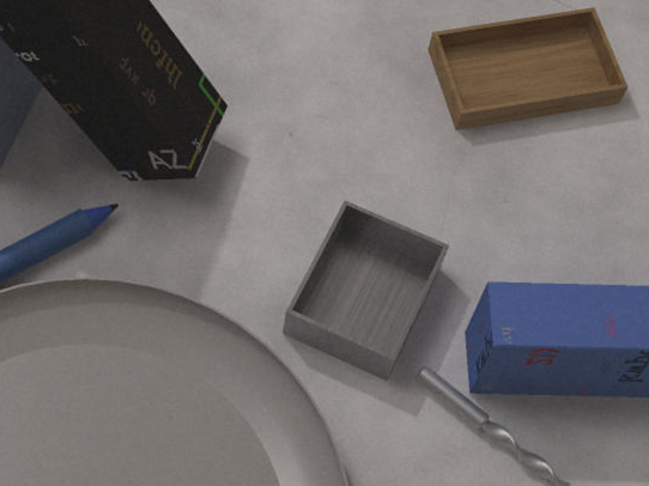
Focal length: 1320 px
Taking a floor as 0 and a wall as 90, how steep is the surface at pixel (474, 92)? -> 0°
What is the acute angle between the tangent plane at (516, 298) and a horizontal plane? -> 0°
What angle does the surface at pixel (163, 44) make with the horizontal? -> 58°
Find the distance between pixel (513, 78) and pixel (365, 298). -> 6.3 inches
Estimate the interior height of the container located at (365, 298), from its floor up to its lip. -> 0.9 inches
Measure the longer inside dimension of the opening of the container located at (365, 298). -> 2.5 inches
